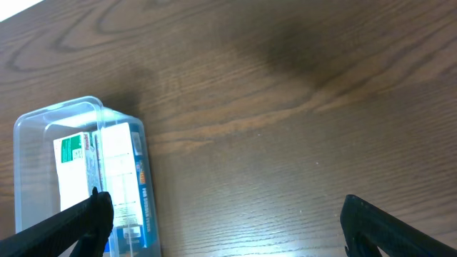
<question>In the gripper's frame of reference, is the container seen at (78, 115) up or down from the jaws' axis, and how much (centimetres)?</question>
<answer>down: 3.8 cm</answer>
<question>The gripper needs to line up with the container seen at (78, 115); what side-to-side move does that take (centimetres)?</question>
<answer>left: 19.3 cm</answer>
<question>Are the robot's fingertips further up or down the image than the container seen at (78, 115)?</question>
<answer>down</answer>
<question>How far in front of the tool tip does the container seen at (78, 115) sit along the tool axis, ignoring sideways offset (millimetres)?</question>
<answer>205 mm</answer>
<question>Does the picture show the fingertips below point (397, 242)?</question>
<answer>no</answer>
